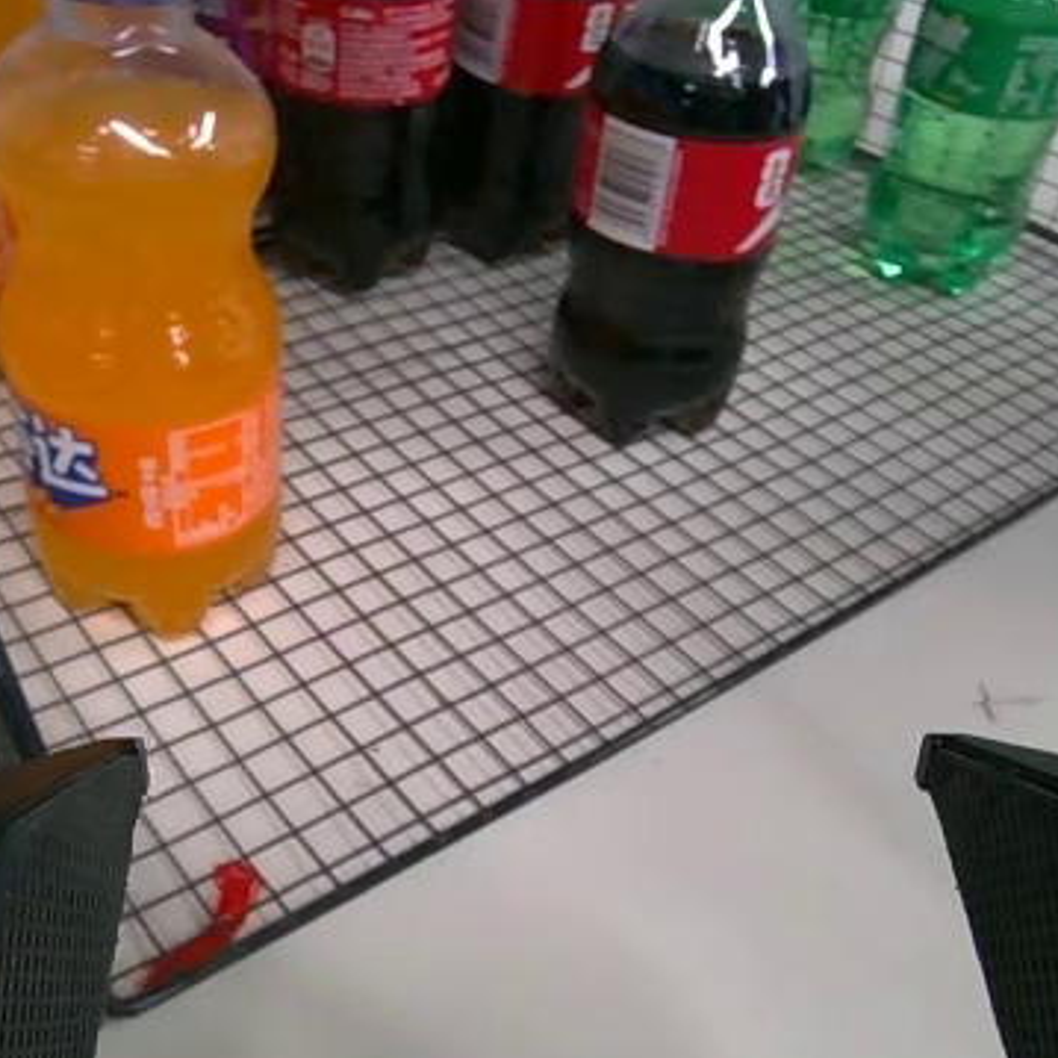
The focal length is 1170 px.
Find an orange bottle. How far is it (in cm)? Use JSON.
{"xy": [125, 137], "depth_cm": 20.6}
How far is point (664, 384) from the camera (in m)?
0.337
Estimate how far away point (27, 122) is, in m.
0.204
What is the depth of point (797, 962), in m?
0.236
